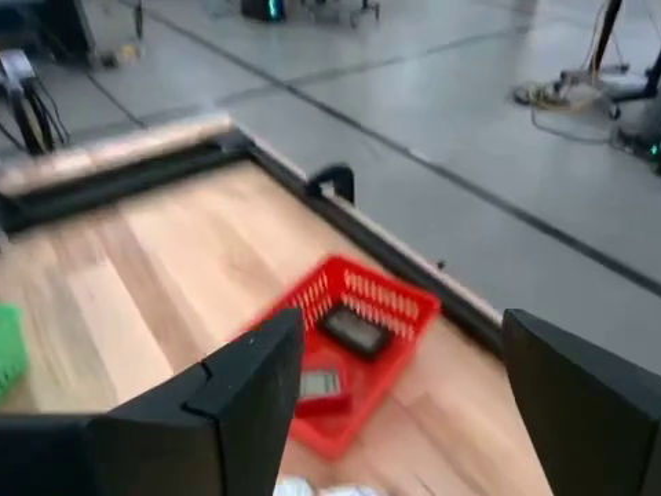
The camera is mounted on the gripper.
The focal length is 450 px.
* **the surface at (339, 365) or the surface at (630, 240) in front:** The surface at (339, 365)
* **the red basket located at (402, 310) vs the surface at (605, 380) farther:** The red basket located at (402, 310)
* **the surface at (196, 19) observed depth:** 5.00 metres
* **the surface at (530, 137) depth from viewpoint:** 2.70 metres
* **the surface at (384, 36) vs the surface at (48, 142) farther:** The surface at (384, 36)
